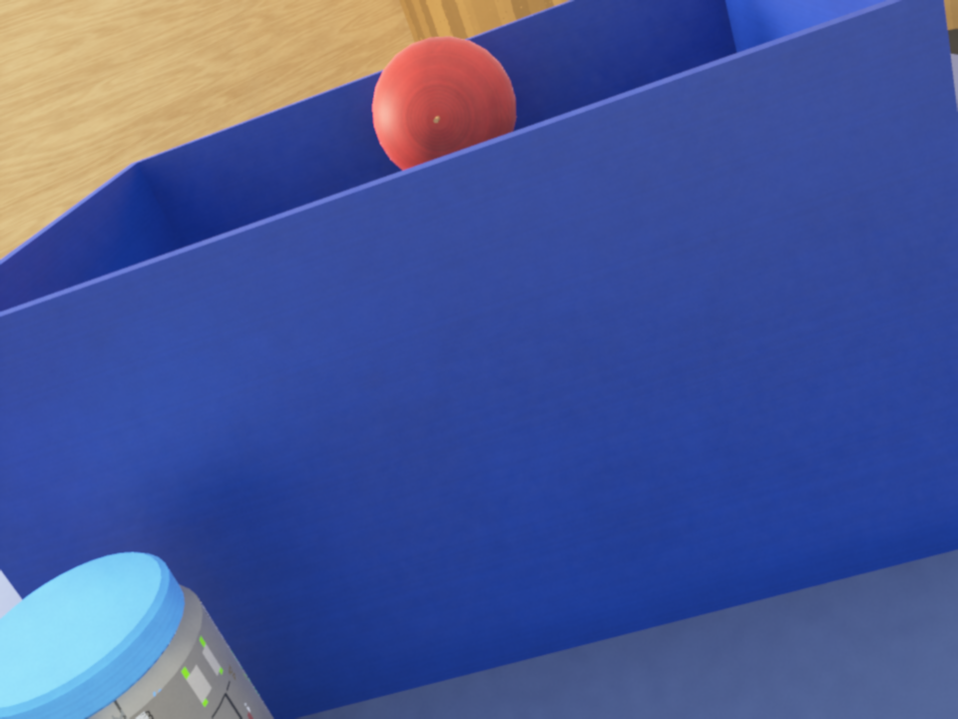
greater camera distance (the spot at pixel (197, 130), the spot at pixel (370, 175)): The spot at pixel (197, 130)
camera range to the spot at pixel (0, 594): 62.9 cm
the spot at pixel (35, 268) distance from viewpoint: 46.5 cm
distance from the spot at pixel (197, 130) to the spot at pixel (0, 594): 360.3 cm
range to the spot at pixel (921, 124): 30.2 cm
